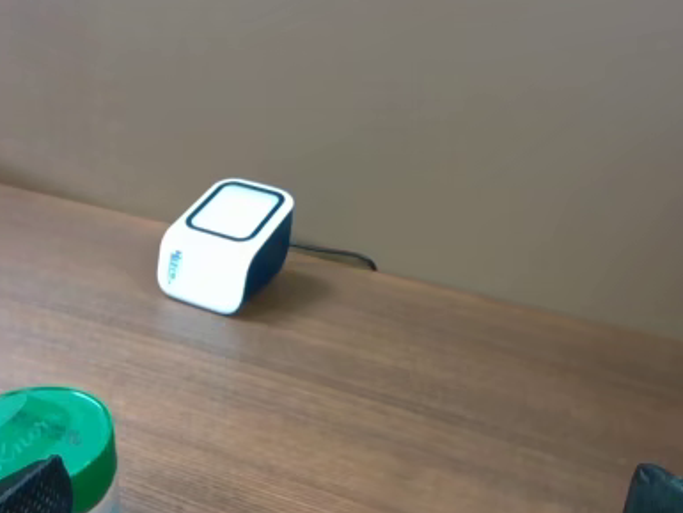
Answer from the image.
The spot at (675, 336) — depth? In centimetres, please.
Roughly 59.5 cm.
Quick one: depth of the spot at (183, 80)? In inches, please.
Roughly 25.1 in.
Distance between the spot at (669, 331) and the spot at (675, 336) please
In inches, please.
Roughly 0.3 in.
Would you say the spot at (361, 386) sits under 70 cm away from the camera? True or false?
True.
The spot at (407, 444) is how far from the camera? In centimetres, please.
Roughly 39.1 cm.
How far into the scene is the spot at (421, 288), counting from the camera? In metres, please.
Roughly 0.631 m.
